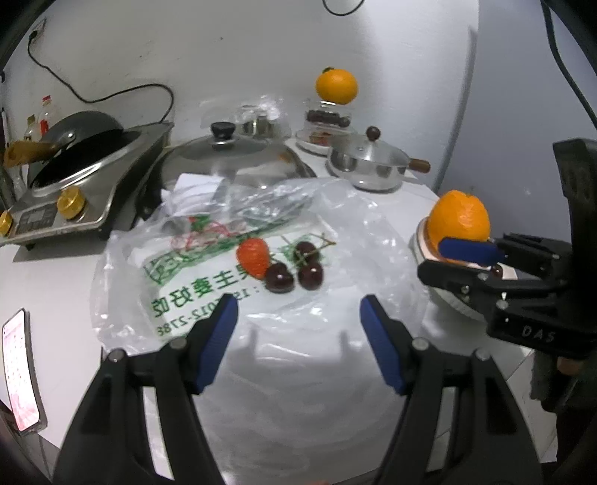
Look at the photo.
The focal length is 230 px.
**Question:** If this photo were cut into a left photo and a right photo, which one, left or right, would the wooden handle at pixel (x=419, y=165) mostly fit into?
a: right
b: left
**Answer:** a

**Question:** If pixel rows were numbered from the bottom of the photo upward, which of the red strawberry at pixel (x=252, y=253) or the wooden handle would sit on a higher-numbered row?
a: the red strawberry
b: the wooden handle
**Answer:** b

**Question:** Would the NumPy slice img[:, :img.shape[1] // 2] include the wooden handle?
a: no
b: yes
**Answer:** a

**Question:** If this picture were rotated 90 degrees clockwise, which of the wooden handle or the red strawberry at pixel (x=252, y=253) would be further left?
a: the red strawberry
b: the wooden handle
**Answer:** a

